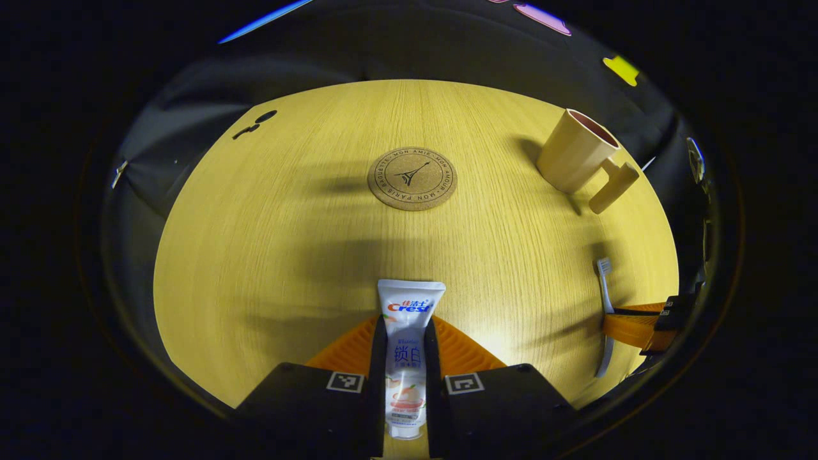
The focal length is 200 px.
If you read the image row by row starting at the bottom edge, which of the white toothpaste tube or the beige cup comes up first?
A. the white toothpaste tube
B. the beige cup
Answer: A.
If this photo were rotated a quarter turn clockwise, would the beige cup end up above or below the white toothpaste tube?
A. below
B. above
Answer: A.
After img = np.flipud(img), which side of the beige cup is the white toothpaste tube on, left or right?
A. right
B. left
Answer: B.
